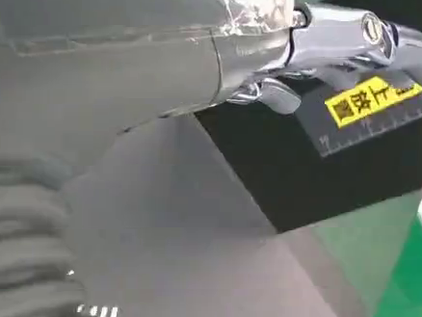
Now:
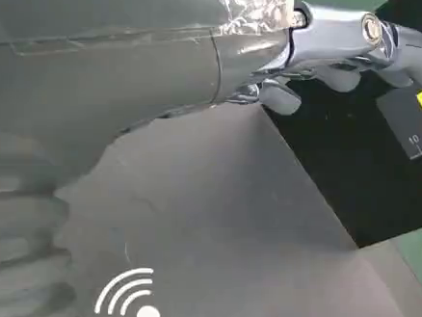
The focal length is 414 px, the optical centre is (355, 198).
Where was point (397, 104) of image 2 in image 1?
[309, 110]
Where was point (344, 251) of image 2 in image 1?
[263, 237]
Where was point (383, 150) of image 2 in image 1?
[297, 147]
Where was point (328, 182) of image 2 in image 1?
[247, 173]
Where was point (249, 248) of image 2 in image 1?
[169, 237]
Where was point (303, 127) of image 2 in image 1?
[222, 122]
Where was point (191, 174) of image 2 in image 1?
[110, 169]
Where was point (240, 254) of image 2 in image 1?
[160, 243]
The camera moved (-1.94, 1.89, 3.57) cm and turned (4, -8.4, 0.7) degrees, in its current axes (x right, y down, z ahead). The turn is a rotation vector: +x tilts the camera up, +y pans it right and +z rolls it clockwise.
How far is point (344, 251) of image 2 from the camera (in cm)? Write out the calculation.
Match in image 1: (263, 237)
Lens distortion: small
With the camera's turn undone = (263, 237) rotated by (-4, 8.4, -0.7) degrees = (325, 266)
Disparity in x = 325 - 344 = -19 px
Pixels from centre = 325 - 355 = -30 px
Depth = (focal length · move right - pixels from centre · move ahead) / disparity = (414 · (-1.94) - (-30) · 3.57) / (-19) = (-803.16 - (-107.1)) / (-19) = -696.06 / (-19) = 36.6 cm
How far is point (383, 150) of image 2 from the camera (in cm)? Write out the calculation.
Match in image 1: (297, 147)
Lens distortion: small
With the camera's turn undone = (297, 147) rotated by (-4, 8.4, -0.7) degrees = (358, 177)
Disparity in y = 177 - 150 = 27 px
Pixels from centre = 177 - 198 = -21 px
Depth = (focal length · move down - pixels from centre · move ahead) / disparity = (414 · 1.89 - (-21) · 3.57) / 27 = (782.46 - (-74.97)) / 27 = 857.43 / 27 = 31.8 cm
